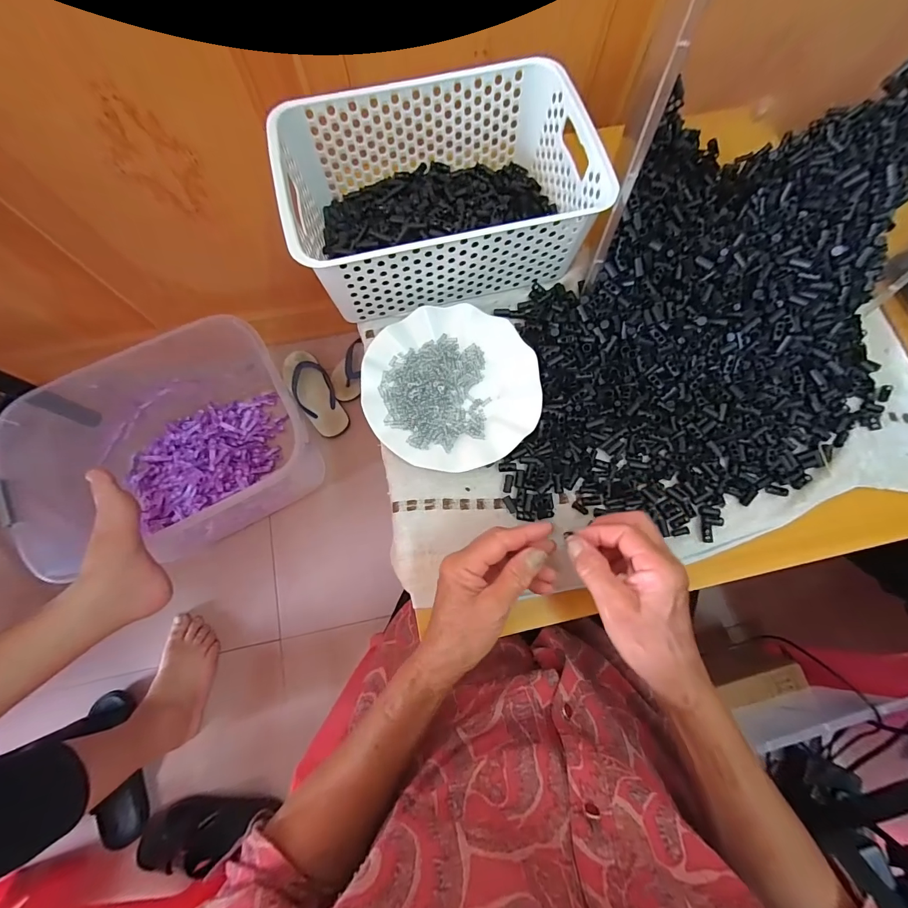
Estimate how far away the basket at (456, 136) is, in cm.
43.2
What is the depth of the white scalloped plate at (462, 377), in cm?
42.8
